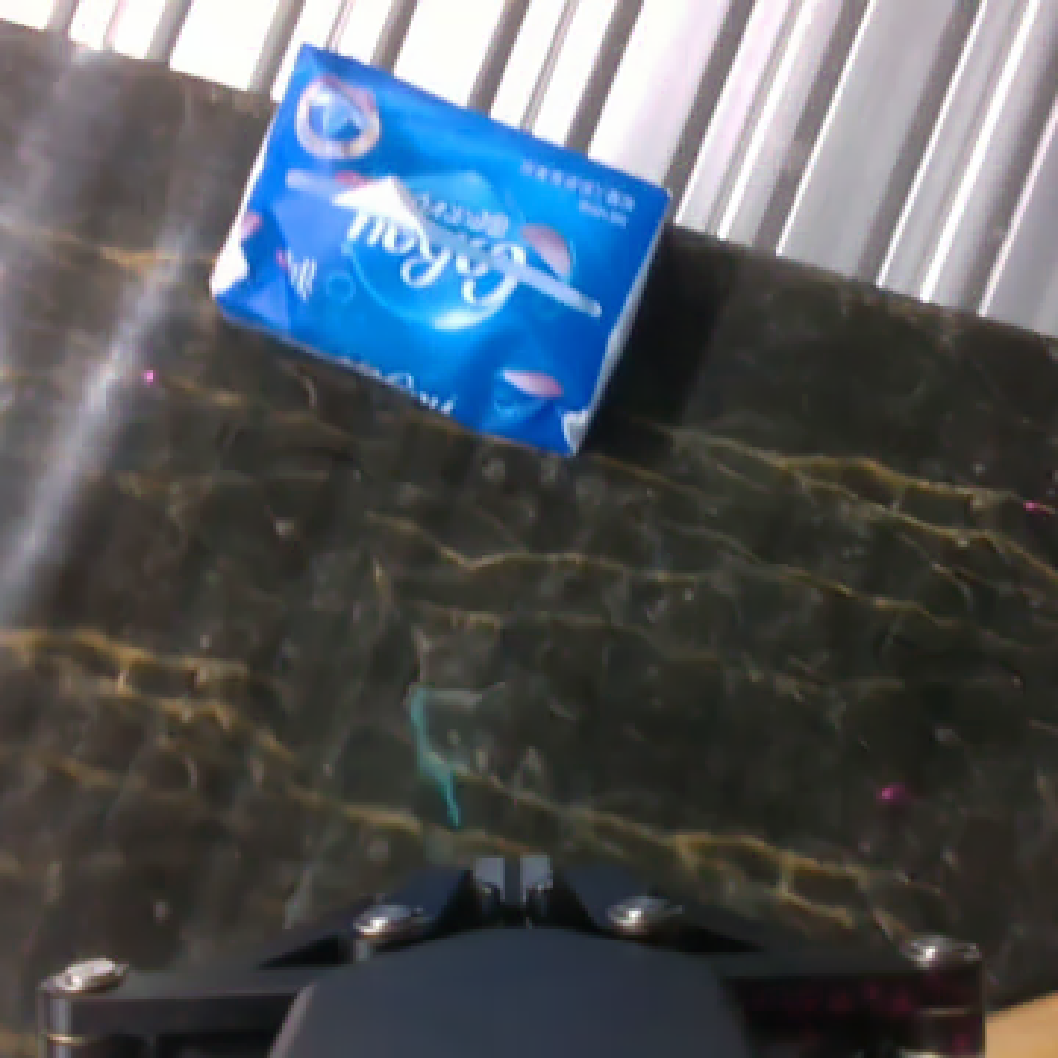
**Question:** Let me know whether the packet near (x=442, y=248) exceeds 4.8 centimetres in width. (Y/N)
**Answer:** Y

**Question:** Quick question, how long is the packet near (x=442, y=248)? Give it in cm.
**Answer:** 13.7 centimetres

